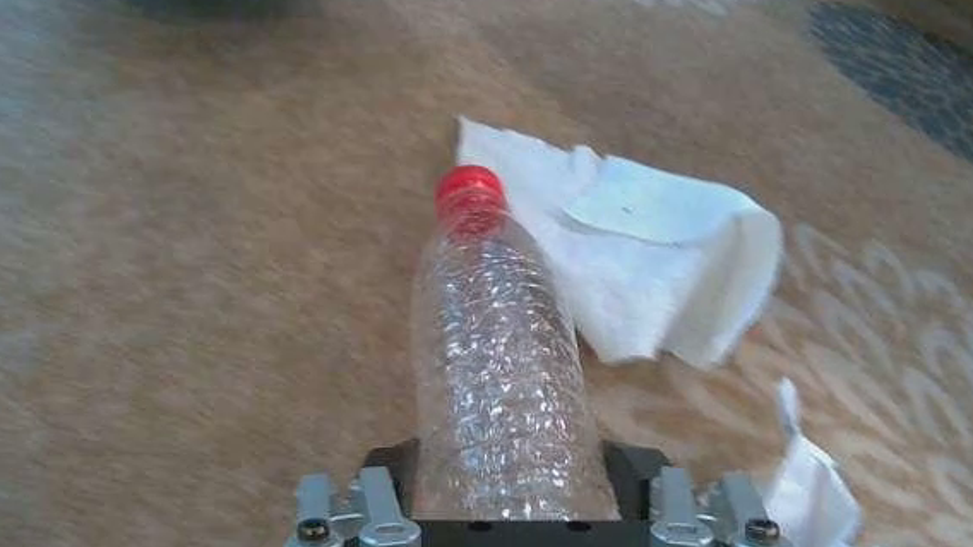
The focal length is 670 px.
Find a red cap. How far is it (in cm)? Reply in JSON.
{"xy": [463, 179], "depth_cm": 29.3}
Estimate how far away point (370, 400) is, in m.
0.260
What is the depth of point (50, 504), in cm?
20.3
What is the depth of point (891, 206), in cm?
51.1
